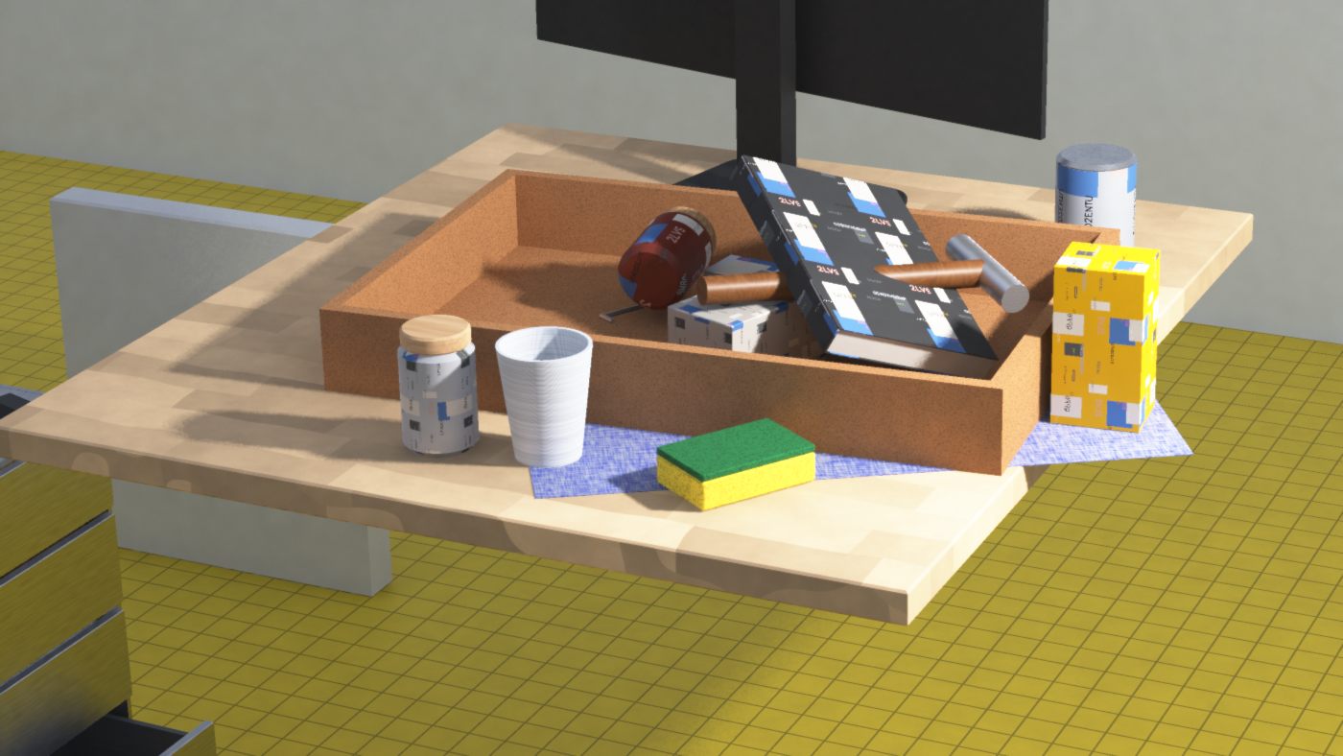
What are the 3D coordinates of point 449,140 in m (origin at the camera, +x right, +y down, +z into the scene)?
(-0.426, -0.456, 5.989)

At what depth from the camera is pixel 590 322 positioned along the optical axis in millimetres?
2812

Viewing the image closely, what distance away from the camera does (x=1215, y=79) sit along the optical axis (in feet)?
17.214

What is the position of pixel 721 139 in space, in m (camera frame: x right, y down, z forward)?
(0.092, -0.437, 5.718)

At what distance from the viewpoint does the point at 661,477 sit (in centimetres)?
247.3

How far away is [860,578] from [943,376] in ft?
0.780

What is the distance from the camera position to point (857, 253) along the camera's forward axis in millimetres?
2681

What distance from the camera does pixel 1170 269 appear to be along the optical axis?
114.85 inches

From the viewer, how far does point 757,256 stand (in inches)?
115.10

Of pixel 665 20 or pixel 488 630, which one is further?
pixel 488 630

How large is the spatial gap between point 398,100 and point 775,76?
3056 millimetres

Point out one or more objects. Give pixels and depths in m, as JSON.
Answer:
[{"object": "can", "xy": [1096, 188], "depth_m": 2.863}, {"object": "hammer", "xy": [930, 274], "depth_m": 2.688}]

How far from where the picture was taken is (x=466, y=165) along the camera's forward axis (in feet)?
10.688

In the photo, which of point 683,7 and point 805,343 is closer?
point 805,343

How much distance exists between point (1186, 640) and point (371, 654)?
1123 mm

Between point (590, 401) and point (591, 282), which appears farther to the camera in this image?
point (591, 282)

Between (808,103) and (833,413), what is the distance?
10.308 feet

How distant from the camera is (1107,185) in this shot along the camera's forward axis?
2862mm
